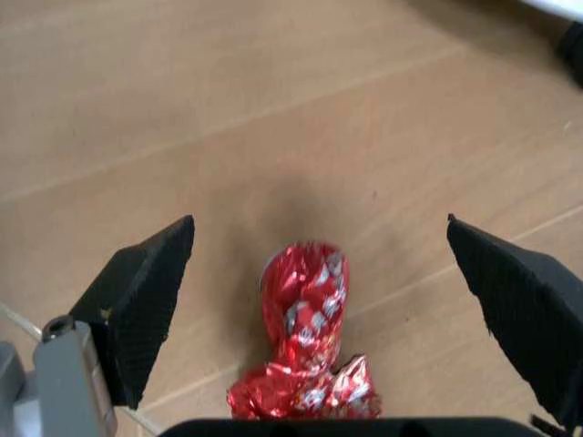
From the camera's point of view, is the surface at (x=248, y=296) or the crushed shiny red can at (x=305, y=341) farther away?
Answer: the surface at (x=248, y=296)
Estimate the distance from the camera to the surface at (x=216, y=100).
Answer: 256 millimeters
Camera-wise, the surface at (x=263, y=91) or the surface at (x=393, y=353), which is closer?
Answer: the surface at (x=393, y=353)
